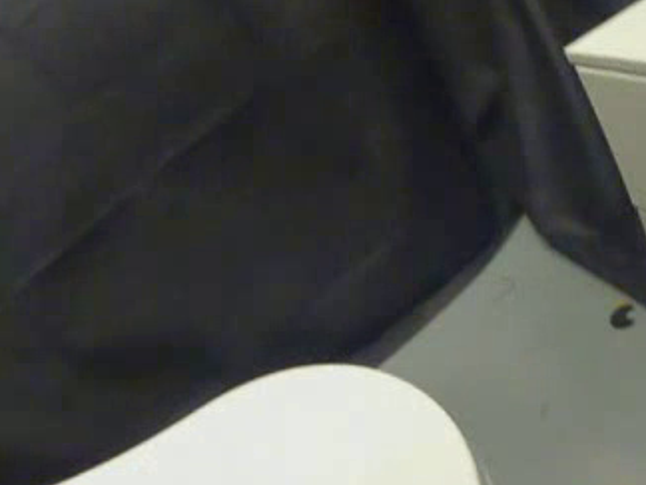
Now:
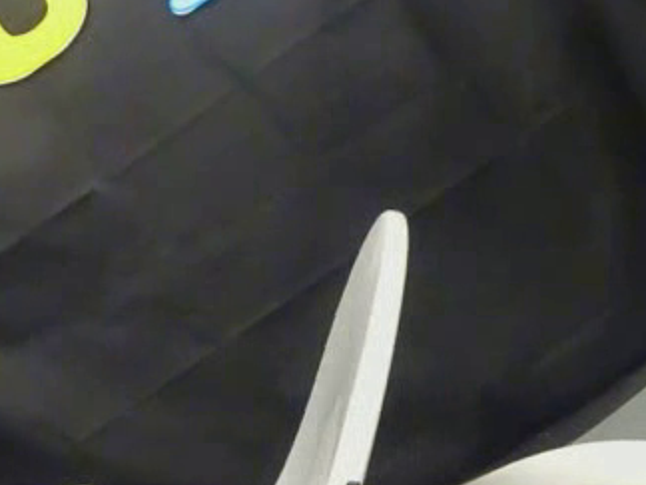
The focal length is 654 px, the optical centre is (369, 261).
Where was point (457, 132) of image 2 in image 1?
[220, 69]
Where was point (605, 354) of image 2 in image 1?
[393, 284]
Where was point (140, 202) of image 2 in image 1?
out of view
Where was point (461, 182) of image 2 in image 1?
[228, 117]
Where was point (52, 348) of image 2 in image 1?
out of view
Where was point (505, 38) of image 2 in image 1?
out of view
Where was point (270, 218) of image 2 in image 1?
[37, 170]
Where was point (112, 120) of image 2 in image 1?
out of view
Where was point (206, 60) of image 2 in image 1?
out of view
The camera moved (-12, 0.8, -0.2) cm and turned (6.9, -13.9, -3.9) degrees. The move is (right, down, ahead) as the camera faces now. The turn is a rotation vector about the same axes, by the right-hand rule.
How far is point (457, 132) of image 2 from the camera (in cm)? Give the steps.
Same point in image 1: (220, 69)
Lens distortion: too large to triangulate
Depth ≈ 109.7 cm
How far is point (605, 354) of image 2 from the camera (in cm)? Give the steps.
Same point in image 1: (393, 284)
Lens distortion: too large to triangulate
Depth ≈ 120.7 cm
